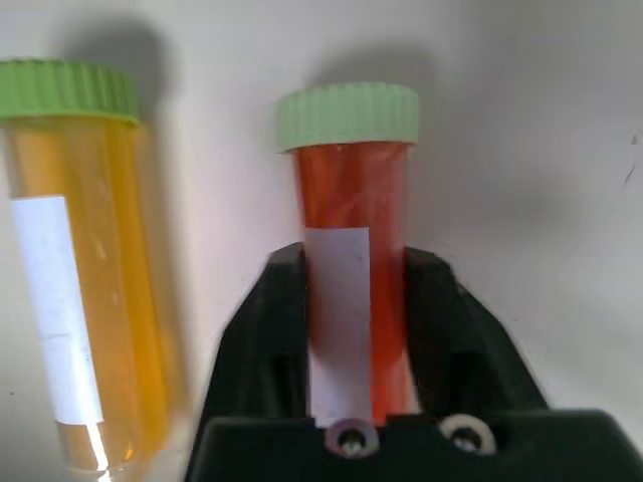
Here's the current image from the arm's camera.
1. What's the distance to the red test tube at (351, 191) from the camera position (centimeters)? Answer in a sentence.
Along the camera's viewing axis, the red test tube at (351, 191) is 8.2 cm out.
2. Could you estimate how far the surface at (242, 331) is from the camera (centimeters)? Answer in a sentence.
The camera is separated from the surface at (242, 331) by 7.0 cm.
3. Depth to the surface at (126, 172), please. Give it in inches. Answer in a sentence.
Seen from the camera, the surface at (126, 172) lies at a depth of 4.0 in.
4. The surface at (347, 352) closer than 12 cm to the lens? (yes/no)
Yes
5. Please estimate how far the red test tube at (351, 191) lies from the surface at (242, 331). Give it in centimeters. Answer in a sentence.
The red test tube at (351, 191) and the surface at (242, 331) are 3.5 cm apart.
